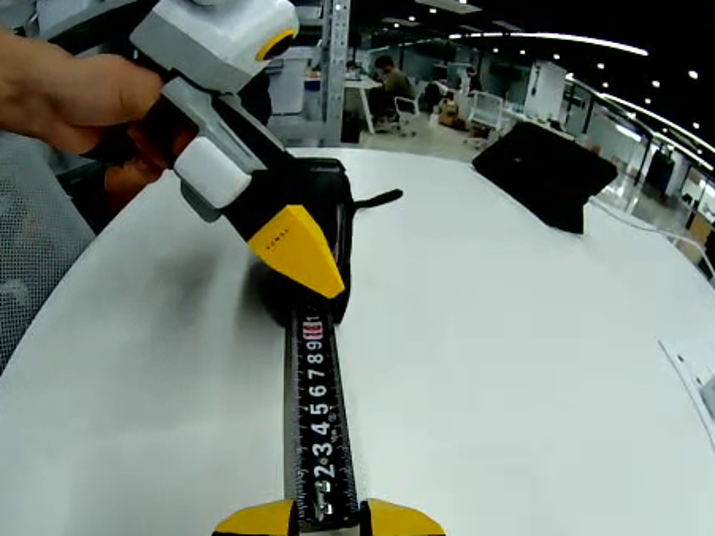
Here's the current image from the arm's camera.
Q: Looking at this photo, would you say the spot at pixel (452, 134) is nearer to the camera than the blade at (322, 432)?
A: no
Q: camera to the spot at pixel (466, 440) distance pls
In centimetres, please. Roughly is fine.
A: Seen from the camera, the spot at pixel (466, 440) lies at a depth of 15cm.
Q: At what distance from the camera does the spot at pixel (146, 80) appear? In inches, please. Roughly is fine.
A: Along the camera's viewing axis, the spot at pixel (146, 80) is 5in out.
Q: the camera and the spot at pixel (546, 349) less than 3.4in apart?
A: no
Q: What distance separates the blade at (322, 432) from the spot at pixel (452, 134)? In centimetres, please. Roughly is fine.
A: The direct distance between the blade at (322, 432) and the spot at pixel (452, 134) works out to 497cm.
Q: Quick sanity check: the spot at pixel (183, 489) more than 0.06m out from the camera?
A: yes
